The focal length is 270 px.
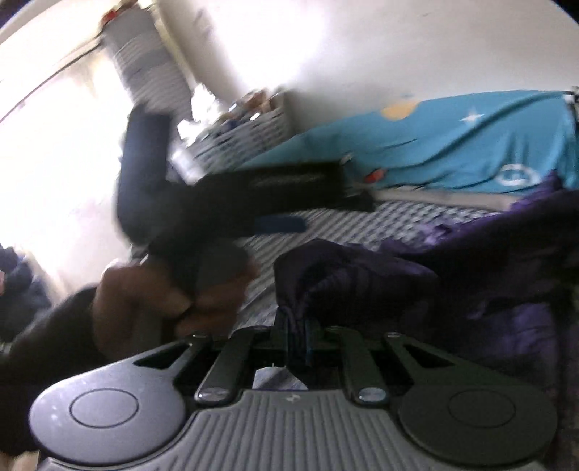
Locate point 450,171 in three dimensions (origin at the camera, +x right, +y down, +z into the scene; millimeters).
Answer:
(275, -145, 400)

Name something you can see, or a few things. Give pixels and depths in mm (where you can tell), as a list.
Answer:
- garment (362, 283)
- patterned basket (253, 130): 757 mm
- dark sleeve (43, 344)
- bed (362, 225): 490 mm

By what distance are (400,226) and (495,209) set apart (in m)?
0.173

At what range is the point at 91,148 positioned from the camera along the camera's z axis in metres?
1.616

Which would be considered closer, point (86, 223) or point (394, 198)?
point (394, 198)

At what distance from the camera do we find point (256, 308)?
408 millimetres

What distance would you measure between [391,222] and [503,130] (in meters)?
0.263

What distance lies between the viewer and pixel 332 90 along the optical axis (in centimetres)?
61.0

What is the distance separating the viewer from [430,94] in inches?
16.31

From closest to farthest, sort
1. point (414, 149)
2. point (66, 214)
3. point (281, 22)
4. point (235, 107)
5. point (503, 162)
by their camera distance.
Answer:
point (503, 162)
point (414, 149)
point (281, 22)
point (235, 107)
point (66, 214)

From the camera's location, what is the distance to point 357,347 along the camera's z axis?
0.080m

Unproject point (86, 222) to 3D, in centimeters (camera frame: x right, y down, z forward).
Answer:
(-173.3, -26.6, 175.9)

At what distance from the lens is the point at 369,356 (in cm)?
7.3

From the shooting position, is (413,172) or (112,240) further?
(112,240)

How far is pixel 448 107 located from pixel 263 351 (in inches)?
19.44

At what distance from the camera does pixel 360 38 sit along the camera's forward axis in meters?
0.439

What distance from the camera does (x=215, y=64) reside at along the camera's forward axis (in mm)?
922

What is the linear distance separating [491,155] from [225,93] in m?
1.070
